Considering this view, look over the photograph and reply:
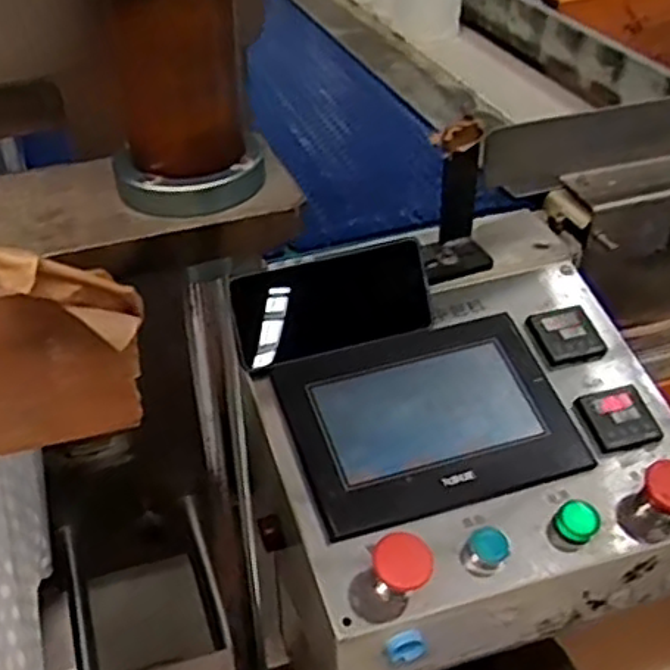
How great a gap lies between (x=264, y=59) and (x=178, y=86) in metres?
0.921

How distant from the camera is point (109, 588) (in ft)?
2.686

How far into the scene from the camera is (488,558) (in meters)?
0.575

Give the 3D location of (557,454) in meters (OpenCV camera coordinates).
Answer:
(0.166, 0.090, 0.636)

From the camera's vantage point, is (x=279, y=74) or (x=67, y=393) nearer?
(x=67, y=393)

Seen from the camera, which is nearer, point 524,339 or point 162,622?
point 524,339

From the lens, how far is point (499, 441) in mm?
627

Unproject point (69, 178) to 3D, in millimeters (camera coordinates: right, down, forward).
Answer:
(-99, -58, 302)

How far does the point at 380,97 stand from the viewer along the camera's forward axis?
1.042 metres

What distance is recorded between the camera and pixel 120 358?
11.38 inches

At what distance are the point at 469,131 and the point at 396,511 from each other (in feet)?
1.045

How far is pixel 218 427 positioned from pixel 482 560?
283 mm

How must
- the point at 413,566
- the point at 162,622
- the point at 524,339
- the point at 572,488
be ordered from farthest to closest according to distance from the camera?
the point at 162,622
the point at 524,339
the point at 572,488
the point at 413,566

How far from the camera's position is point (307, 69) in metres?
1.129

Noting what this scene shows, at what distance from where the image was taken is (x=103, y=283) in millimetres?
256

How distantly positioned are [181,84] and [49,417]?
126 millimetres

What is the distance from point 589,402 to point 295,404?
0.230m

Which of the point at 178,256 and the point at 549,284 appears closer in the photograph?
the point at 178,256

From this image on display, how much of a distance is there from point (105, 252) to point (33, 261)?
0.029 m

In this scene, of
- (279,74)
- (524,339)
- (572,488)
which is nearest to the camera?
(572,488)

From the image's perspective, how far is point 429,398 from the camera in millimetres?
658

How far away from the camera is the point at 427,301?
68.8 cm

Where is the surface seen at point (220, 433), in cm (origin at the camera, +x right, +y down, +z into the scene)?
(-5.2, 4.5, 36.8)
